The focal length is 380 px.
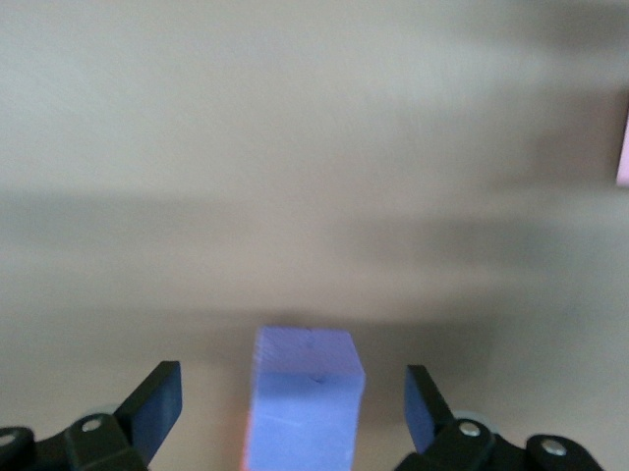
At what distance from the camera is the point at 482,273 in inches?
9.83

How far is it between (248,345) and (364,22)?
0.207 metres

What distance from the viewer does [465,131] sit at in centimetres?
23.0

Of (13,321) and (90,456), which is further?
(13,321)

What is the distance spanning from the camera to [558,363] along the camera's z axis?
0.882 ft

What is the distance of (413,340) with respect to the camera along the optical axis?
0.255 metres

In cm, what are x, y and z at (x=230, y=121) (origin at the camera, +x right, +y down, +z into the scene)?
(-5.0, -6.8, 21.8)

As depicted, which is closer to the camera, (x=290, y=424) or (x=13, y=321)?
(x=290, y=424)

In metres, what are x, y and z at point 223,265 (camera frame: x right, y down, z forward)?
(-0.058, 0.016, 0.234)

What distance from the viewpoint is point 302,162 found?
0.226m

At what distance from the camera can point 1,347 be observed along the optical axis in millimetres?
234

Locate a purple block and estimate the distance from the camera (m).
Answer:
(302,402), 0.191 m

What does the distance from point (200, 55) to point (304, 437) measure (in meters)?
0.213

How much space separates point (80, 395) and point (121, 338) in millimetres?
50

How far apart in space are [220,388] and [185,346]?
0.121ft

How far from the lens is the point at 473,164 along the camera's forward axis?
23.4cm

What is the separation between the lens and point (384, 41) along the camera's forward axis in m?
0.216
